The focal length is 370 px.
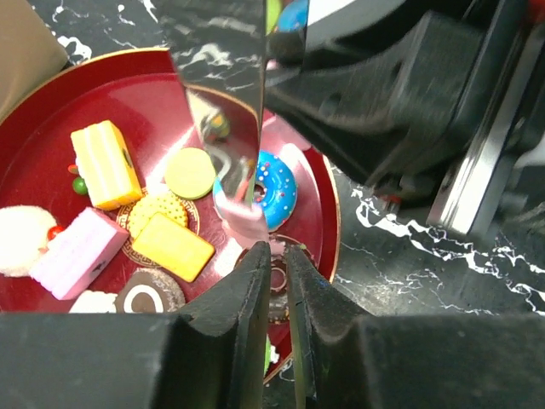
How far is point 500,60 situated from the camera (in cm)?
6.8

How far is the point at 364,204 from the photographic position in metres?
0.32

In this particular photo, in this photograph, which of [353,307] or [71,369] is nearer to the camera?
[71,369]

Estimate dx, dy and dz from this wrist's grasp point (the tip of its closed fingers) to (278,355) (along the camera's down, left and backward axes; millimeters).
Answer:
(95, -2, -126)

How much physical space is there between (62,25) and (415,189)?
377mm

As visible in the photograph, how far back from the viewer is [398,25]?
99 millimetres

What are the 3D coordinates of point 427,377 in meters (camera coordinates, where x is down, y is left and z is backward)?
(0.014, -0.013, -0.030)

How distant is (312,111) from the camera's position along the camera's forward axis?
11.8 cm

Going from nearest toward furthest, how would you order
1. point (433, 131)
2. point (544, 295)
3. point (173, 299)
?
point (433, 131) < point (173, 299) < point (544, 295)

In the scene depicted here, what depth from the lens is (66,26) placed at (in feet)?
1.16

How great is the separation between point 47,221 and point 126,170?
3.12 inches

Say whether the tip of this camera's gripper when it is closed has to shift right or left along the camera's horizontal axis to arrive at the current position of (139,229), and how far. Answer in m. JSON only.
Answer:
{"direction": "left", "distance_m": 0.108}

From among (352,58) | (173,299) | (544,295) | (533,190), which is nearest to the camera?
(533,190)

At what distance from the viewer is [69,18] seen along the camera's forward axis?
13.93 inches

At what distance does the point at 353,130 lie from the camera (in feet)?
0.32

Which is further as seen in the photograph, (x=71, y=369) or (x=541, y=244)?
(x=541, y=244)

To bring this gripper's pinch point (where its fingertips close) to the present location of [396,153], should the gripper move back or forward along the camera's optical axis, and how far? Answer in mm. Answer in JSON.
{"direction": "back", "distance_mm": 51}

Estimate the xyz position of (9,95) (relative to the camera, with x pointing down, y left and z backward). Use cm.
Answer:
(-8.8, 21.1, -29.9)

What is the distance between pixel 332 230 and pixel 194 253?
112 millimetres

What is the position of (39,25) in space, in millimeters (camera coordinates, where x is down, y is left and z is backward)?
(-140, 182, -292)

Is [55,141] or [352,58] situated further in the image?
[55,141]

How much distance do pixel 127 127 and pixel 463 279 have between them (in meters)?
0.32

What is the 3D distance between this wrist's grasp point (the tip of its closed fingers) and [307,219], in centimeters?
16.7

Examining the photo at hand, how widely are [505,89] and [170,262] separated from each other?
26.3cm

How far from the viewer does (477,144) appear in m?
0.07

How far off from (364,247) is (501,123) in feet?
0.83

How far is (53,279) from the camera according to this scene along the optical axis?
276 mm
